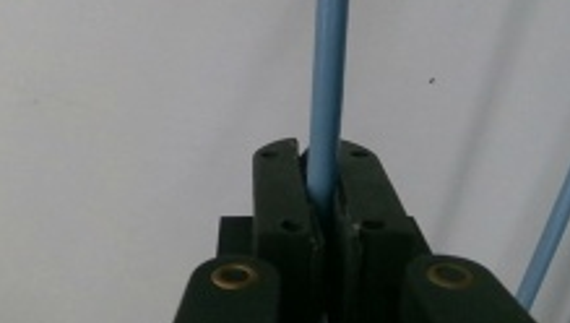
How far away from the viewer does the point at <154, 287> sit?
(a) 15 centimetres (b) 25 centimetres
(b) 25 centimetres
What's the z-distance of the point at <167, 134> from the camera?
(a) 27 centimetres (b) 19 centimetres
(a) 27 centimetres
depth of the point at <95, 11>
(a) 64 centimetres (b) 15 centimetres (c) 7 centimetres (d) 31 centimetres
(d) 31 centimetres
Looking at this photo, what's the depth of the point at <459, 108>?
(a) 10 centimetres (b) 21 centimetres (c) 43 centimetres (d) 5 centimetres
(b) 21 centimetres
